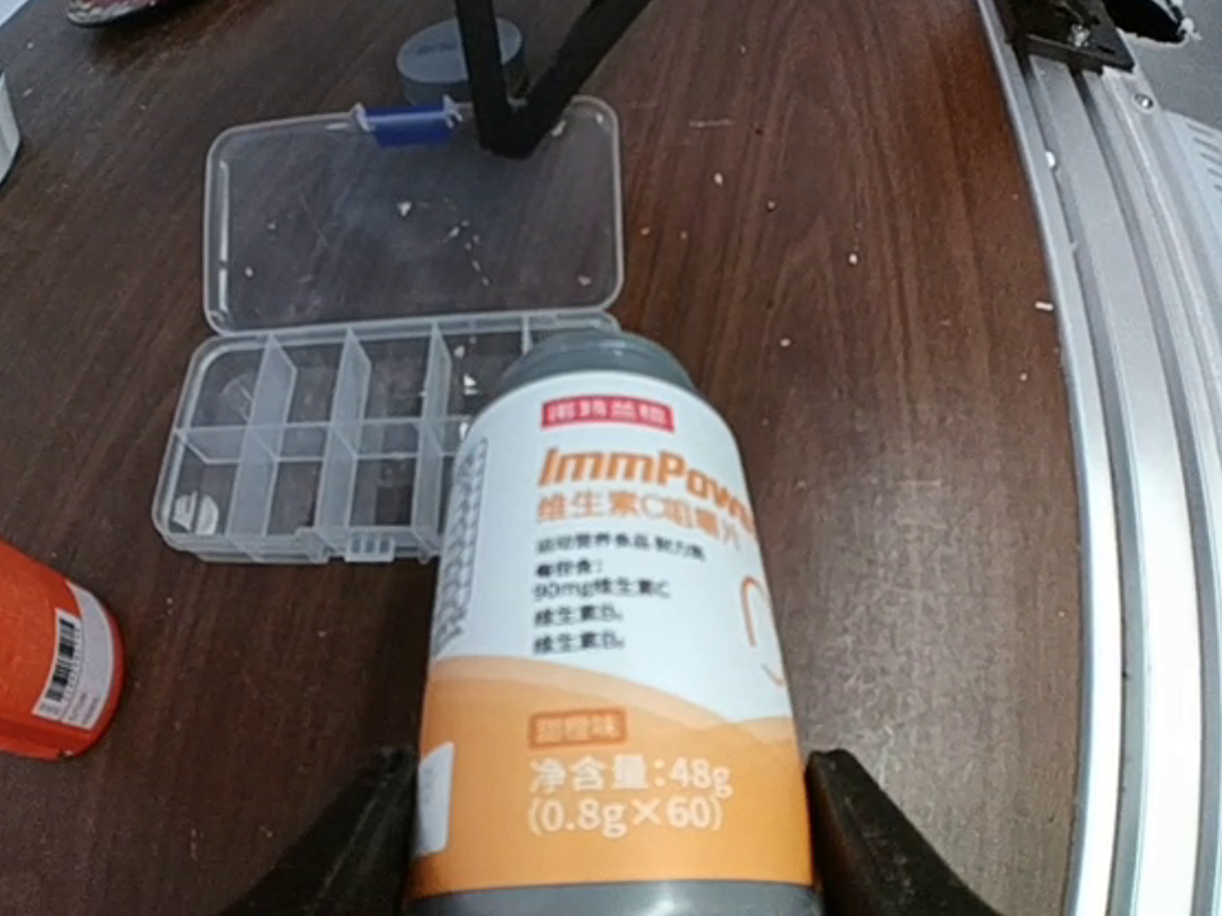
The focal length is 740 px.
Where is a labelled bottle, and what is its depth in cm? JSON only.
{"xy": [613, 756], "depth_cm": 7.0}
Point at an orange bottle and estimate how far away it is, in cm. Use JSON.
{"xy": [1, 652], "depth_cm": 11.9}
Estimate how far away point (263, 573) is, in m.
0.18
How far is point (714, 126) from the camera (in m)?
0.26
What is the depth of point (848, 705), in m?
0.16
